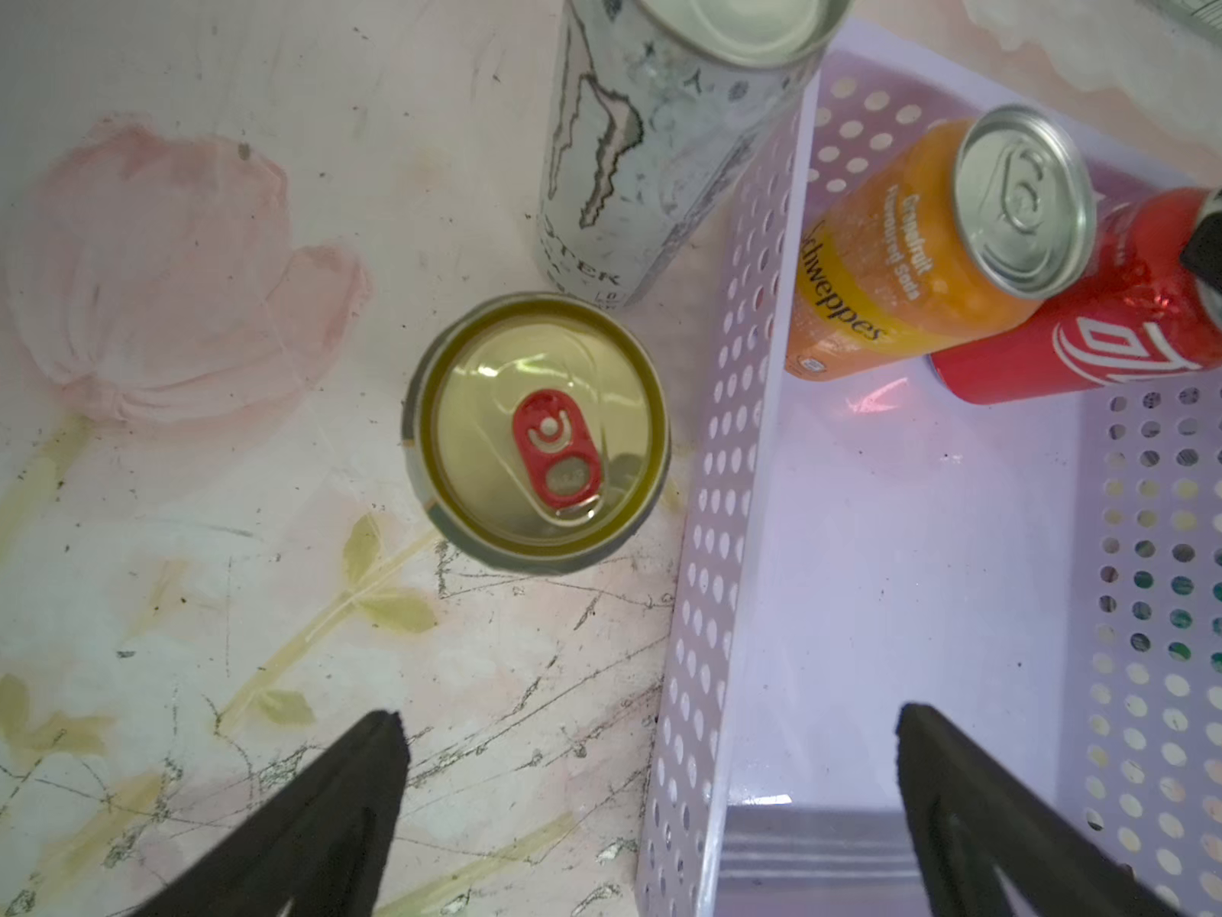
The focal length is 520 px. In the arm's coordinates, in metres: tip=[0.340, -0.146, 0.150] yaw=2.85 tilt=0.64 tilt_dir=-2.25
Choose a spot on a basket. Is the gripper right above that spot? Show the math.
Basket: pixel (1023, 565)
Going straight down, the gripper lands at: (565, 609)
Gap right in the image ≈ 0.254 m
Gap up in the image ≈ 0.009 m
Image right, in the arm's axes = (cos(yaw), sin(yaw)) = (cos(2.85), sin(2.85)) = (-0.958, 0.287)
Image up, in the arm's axes = (-sin(yaw), cos(yaw)) = (-0.287, -0.958)
Move = gap right × image right + gap up × image up = 0.254 × (-0.958, 0.287) + 0.009 × (-0.287, -0.958) = (-0.246, 0.064) m
Target = tip + move = (0.340, -0.146) + (-0.246, 0.064) = (0.094, -0.082) m
Length of the move = √((-0.246)² + 0.064²) = 0.254 m
Lined up (within 0.02 m)? 0.254 ≥ 0.02, so no
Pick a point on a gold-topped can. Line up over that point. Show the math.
Gold-topped can: pixel (534, 425)
Going straight down, the gripper lands at: (565, 609)
Gap right in the image ≈ -0.021 m
Gap up in the image ≈ 0.056 m
Image right, in the arm's axes = (cos(yaw), sin(yaw)) = (cos(2.85), sin(2.85)) = (-0.958, 0.287)
Image up, in the arm's axes = (-sin(yaw), cos(yaw)) = (-0.287, -0.958)
Move = gap right × image right + gap up × image up = -0.021 × (-0.958, 0.287) + 0.056 × (-0.287, -0.958) = (0.004, -0.060) m
Target = tip + move = (0.340, -0.146) + (0.004, -0.060) = (0.344, -0.206) m
Length of the move = √(0.004² + (-0.060)²) = 0.060 m
Lined up before the move (within 0.02 m)? 0.060 ≥ 0.02, so no
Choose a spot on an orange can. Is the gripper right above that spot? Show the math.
Orange can: pixel (936, 256)
Going straight down, the gripper lands at: (565, 609)
Gap right in the image ≈ 0.094 m
Gap up in the image ≈ 0.109 m
Image right, in the arm's axes = (cos(yaw), sin(yaw)) = (cos(2.85), sin(2.85)) = (-0.958, 0.287)
Image up, in the arm's axes = (-sin(yaw), cos(yaw)) = (-0.287, -0.958)
Move = gap right × image right + gap up × image up = 0.094 × (-0.958, 0.287) + 0.109 × (-0.287, -0.958) = (-0.121, -0.077) m
Target = tip + move = (0.340, -0.146) + (-0.121, -0.077) = (0.219, -0.223) m
Length of the move = √((-0.121)² + (-0.077)²) = 0.143 m
Lined up (within 0.02 m)? 0.143 ≥ 0.02, so no
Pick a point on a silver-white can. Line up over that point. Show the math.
Silver-white can: pixel (677, 74)
Going straight down, the gripper lands at: (565, 609)
Gap right in the image ≈ 0.003 m
Gap up in the image ≈ 0.117 m
Image right, in the arm's axes = (cos(yaw), sin(yaw)) = (cos(2.85), sin(2.85)) = (-0.958, 0.287)
Image up, in the arm's axes = (-sin(yaw), cos(yaw)) = (-0.287, -0.958)
Move = gap right × image right + gap up × image up = 0.003 × (-0.958, 0.287) + 0.117 × (-0.287, -0.958) = (-0.036, -0.111) m
Target = tip + move = (0.340, -0.146) + (-0.036, -0.111) = (0.304, -0.257) m
Length of the move = √((-0.036)² + (-0.111)²) = 0.117 m
Lined up before the move (within 0.02 m)? 0.117 ≥ 0.02, so no
